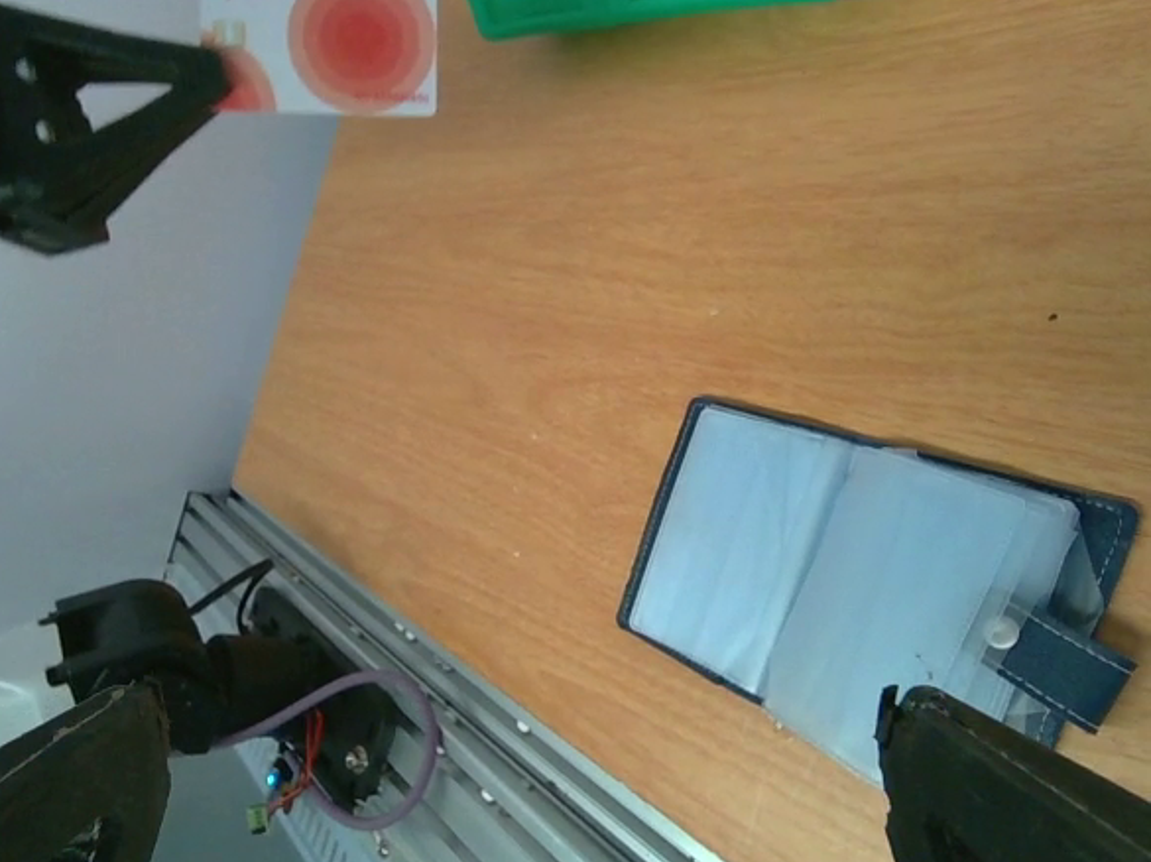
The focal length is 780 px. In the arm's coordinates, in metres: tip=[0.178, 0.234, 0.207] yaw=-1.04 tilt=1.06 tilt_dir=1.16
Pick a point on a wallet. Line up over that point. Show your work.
Wallet: pixel (821, 565)
Going straight down, the gripper lands at: (1018, 723)
Error right in the picture ≈ -0.047 m
Error up in the picture ≈ 0.051 m
Picture right, in the arm's axes = (cos(yaw), sin(yaw)) = (cos(-1.04), sin(-1.04)) = (0.506, -0.862)
Picture up, in the arm's axes = (-sin(yaw), cos(yaw)) = (0.862, 0.506)
Move = error right * picture right + error up * picture up = -0.047 * (0.506, -0.862) + 0.051 * (0.862, 0.506) = (0.020, 0.066) m
New position = tip + move = (0.178, 0.234) + (0.020, 0.066) = (0.198, 0.300) m
Distance to move = sqrt(0.020^2 + 0.066^2) = 0.069 m
Lined up to begin with (within 0.02 m)? 0.069 >= 0.02, so no
